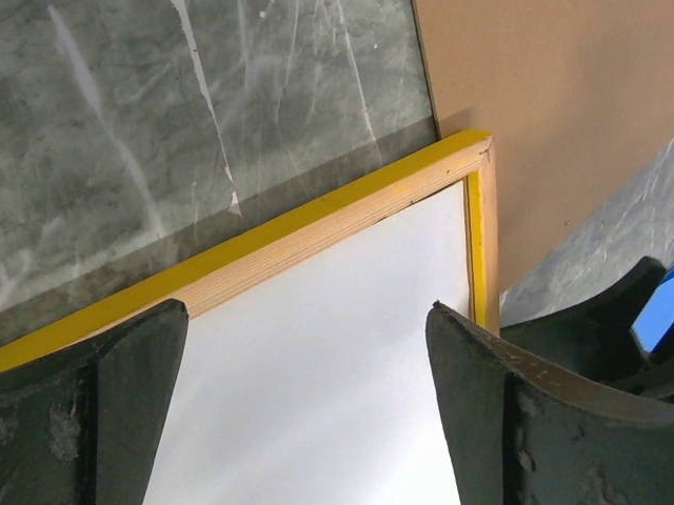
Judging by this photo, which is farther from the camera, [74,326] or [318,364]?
[318,364]

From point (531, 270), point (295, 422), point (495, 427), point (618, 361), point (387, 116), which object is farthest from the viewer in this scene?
point (531, 270)

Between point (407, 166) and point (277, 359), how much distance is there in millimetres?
115

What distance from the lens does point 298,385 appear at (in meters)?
0.240

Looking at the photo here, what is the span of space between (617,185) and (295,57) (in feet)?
1.108

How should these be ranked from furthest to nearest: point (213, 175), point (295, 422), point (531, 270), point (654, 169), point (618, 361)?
point (654, 169) → point (531, 270) → point (618, 361) → point (295, 422) → point (213, 175)

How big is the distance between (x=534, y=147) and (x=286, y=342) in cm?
21.3

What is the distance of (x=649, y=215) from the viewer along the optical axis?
463mm

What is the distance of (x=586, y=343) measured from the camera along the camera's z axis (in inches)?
12.56

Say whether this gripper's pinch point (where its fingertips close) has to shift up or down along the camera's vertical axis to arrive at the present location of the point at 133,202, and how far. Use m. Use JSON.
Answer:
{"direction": "up", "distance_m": 0.037}

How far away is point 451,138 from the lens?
0.246 meters

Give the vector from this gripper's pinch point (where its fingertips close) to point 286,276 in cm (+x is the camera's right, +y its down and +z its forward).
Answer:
(-1.2, -0.7, 6.1)

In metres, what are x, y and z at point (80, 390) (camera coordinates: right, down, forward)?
(-0.049, 0.026, 0.084)

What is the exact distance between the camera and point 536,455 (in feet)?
0.241

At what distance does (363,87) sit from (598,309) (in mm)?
224

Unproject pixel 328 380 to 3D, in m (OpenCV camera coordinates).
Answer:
(-0.005, 0.071, 0.252)

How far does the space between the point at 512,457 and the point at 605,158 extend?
0.362 meters

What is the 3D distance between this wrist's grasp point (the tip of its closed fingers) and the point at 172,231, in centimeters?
6.8

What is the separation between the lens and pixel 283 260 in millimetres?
190

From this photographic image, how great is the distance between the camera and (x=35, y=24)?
0.442 feet

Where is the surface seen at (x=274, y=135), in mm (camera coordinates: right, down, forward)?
(-27, -50, 194)

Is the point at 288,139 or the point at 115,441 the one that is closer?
the point at 115,441

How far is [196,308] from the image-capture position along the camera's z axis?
0.569 feet

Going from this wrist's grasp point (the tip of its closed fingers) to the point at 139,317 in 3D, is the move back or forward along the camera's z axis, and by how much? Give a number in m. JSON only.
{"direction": "back", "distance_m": 0.028}

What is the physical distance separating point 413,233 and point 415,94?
7.2cm

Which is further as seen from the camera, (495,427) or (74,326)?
(74,326)

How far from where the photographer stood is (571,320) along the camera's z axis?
12.55 inches
